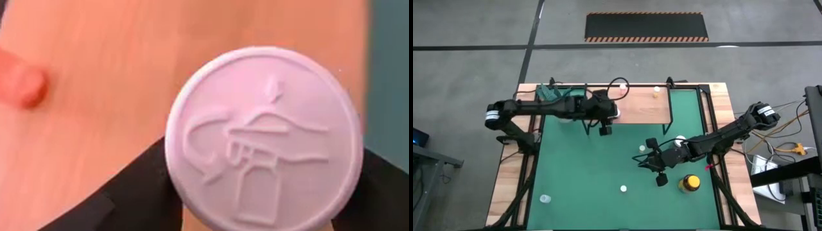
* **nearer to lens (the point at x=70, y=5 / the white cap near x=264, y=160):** The white cap near x=264, y=160
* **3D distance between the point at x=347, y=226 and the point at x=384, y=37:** 25.4 cm
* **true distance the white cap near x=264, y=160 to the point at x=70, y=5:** 17.8 cm
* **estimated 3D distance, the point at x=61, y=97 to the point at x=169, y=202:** 14.3 cm
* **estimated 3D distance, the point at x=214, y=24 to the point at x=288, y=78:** 11.4 cm
